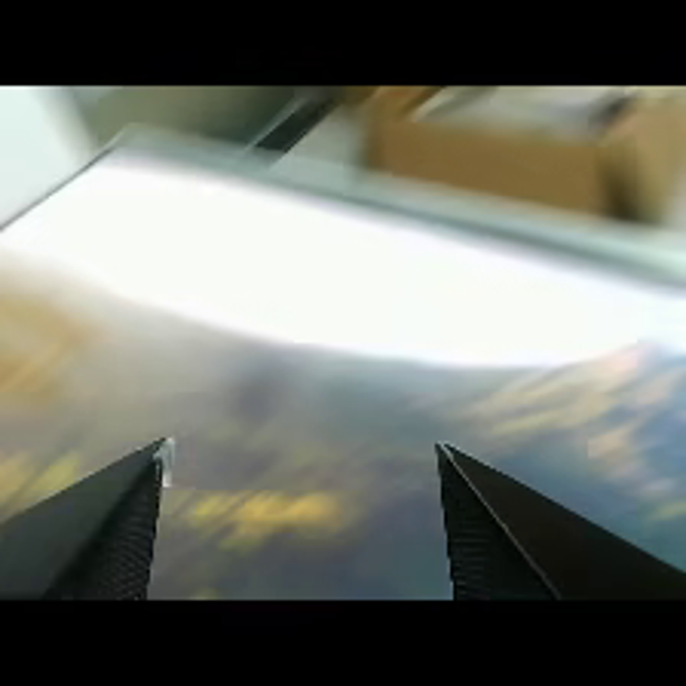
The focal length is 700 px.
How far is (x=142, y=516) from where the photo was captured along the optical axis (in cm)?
13.6

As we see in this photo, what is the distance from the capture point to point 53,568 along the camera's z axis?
0.370ft

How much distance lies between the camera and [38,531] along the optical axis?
107 mm

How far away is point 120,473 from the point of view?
0.431 feet
